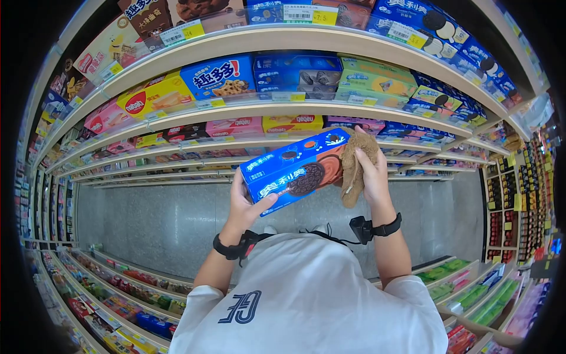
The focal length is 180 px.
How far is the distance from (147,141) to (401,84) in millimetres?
882

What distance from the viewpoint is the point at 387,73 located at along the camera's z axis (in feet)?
1.052

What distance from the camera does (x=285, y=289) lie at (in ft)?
0.810

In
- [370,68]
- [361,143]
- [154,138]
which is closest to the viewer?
[361,143]

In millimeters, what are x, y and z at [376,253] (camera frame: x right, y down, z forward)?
(187, 148, 354)

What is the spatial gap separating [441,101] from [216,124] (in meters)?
0.724

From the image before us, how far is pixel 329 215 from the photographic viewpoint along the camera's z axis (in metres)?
1.401

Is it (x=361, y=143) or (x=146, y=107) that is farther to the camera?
(x=146, y=107)

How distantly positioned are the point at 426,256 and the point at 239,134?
1.971 m

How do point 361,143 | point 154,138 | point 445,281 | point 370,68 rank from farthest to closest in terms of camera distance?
point 445,281 → point 154,138 → point 370,68 → point 361,143

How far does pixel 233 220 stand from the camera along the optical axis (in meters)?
0.311

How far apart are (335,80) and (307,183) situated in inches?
9.48

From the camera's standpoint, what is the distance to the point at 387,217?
319 millimetres

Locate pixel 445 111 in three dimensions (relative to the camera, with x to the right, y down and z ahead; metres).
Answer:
(0.494, -0.244, 0.389)

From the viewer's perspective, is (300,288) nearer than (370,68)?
Yes

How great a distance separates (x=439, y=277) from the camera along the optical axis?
1000mm

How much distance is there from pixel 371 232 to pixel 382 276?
0.405 ft

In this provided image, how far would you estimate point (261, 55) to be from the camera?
1.040 ft

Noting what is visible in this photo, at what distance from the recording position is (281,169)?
0.283 meters

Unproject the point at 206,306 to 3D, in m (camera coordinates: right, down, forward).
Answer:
(-0.152, 0.211, 0.245)

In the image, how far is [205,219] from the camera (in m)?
1.334

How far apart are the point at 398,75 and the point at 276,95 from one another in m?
0.306
